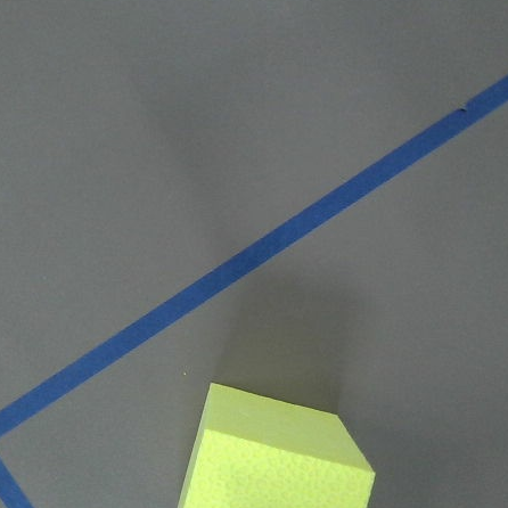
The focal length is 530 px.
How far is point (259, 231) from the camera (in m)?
0.24
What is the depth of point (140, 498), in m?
0.24
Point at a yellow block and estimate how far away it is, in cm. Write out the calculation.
Pixel: (273, 464)
Endpoints: (192, 455), (367, 500)
Size in the image = √((367 - 192)² + (500 - 455)²) = 181 px
Physical size ≈ 6.1 cm
Distance from the camera = focal length × physical size / size in the image = 530 × 6.1 / 181 = 17.9 cm
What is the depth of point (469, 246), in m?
0.24
